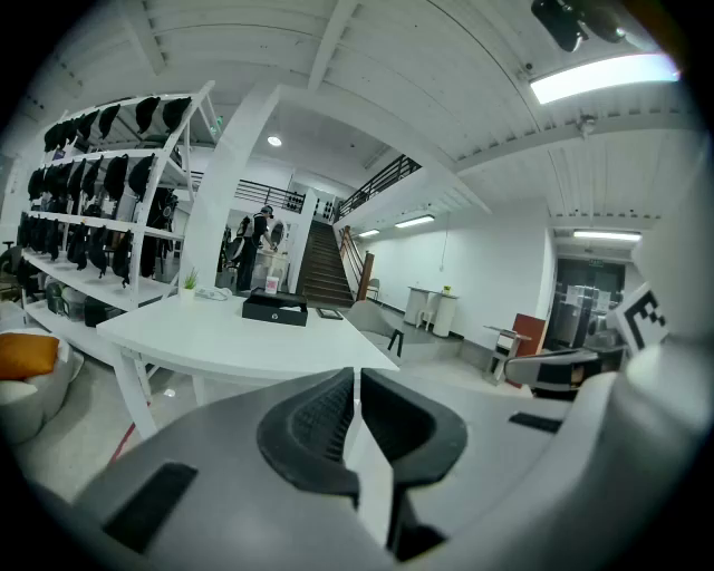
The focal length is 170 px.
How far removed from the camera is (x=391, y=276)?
15.991 ft

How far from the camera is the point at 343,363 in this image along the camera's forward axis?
424 mm

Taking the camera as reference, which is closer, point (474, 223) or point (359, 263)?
point (474, 223)

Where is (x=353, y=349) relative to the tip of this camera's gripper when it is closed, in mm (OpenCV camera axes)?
(-19, 154, 416)

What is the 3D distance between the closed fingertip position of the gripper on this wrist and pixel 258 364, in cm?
33.3

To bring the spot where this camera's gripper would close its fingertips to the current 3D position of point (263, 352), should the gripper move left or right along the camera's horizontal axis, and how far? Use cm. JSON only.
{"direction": "left", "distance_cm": 23.9}

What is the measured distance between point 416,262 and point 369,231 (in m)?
2.134

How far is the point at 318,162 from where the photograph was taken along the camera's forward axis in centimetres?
551.1

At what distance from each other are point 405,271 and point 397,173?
244.2cm

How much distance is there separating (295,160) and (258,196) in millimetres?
1952

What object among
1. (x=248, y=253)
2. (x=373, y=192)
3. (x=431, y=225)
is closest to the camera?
(x=248, y=253)

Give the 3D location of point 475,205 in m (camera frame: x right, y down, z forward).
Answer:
(2.424, -1.629, 2.824)

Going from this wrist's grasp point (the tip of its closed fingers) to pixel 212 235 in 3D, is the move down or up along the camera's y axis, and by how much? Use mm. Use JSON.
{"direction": "up", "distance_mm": 435}

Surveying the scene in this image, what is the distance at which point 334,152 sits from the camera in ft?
18.144

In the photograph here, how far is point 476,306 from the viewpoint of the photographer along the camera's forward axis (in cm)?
262.9

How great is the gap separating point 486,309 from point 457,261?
3.677 feet

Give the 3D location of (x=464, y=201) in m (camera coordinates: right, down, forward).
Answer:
(2.146, -1.681, 2.812)

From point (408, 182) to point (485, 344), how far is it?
3237 mm

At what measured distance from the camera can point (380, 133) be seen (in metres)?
1.524

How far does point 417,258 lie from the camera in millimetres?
4083

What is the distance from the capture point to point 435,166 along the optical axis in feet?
6.148

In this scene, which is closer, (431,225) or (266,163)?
(431,225)

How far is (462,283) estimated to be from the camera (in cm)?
295.1

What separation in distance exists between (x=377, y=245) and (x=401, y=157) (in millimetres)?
2874

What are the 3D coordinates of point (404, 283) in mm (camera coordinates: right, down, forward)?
(1258, -48, 4334)

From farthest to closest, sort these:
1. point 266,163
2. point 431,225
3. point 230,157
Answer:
point 266,163 > point 431,225 > point 230,157
